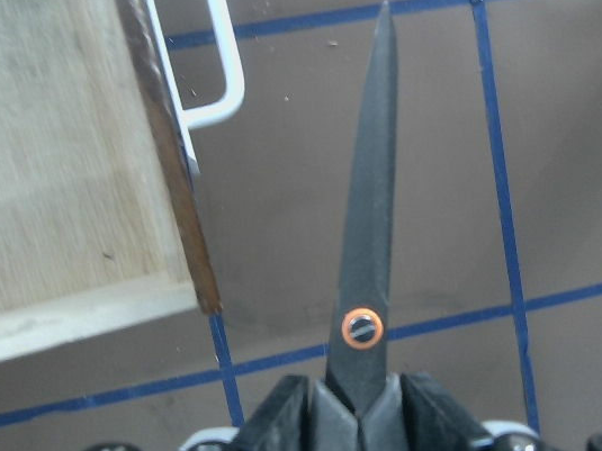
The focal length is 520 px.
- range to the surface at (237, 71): 9 inches.
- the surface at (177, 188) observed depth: 8 inches.
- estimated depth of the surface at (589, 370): 17 inches.
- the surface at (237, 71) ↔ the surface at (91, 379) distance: 11 inches.
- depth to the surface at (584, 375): 17 inches.
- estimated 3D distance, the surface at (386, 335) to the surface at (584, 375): 15 inches.
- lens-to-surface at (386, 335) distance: 6 inches.
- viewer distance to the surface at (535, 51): 15 inches.
